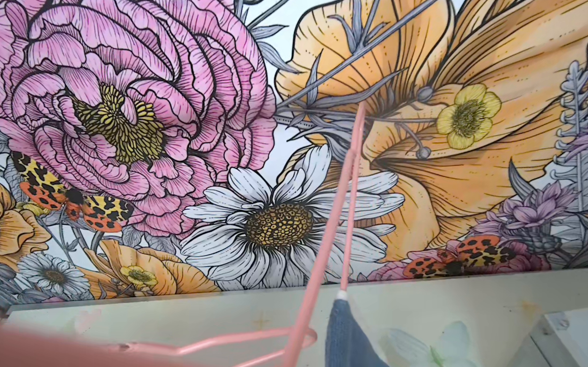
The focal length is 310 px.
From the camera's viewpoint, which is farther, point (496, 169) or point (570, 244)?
point (570, 244)

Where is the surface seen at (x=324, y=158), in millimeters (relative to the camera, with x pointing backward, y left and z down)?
(-377, -35, -25)

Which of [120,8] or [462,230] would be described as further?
[462,230]

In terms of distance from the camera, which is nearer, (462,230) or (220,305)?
(462,230)

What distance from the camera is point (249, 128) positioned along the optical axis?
358mm

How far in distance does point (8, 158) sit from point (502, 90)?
0.570 meters

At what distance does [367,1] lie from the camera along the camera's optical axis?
288mm

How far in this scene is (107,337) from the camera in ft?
1.612

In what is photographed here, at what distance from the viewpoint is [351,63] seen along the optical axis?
0.316 metres

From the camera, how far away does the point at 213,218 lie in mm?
441

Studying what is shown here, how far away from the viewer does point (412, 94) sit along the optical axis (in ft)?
1.088

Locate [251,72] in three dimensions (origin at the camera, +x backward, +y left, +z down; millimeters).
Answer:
(-324, 43, -99)

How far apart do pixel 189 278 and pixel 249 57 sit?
371 millimetres

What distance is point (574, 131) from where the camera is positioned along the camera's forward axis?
35.0 cm

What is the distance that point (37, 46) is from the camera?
313 millimetres

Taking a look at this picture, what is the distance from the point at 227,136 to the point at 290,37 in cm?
11.9

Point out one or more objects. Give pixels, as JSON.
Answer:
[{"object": "pink hanger wire", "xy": [32, 363]}]

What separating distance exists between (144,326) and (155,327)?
0.021 meters
